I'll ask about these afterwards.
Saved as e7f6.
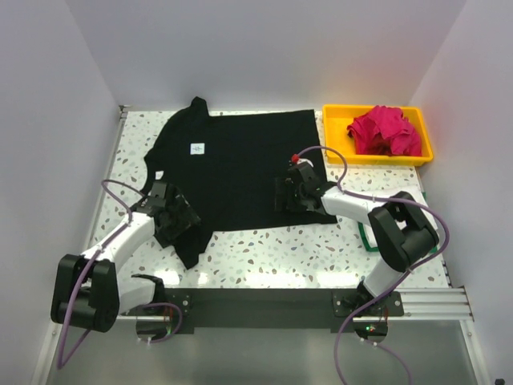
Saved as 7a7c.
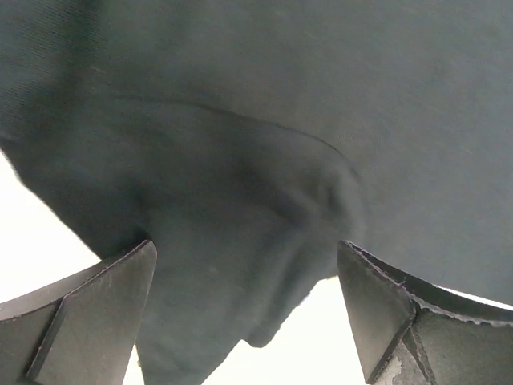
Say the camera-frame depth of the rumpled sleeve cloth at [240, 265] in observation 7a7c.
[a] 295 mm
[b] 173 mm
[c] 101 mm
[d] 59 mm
b
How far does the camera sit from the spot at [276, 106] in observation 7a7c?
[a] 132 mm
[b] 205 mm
a
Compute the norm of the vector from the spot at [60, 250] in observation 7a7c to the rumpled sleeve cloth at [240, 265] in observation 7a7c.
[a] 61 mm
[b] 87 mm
b
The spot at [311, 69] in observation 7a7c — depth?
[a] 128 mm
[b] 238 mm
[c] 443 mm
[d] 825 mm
a
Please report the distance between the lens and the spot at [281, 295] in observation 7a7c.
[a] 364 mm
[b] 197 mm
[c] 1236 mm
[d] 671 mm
b
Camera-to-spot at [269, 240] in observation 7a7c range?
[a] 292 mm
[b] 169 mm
b
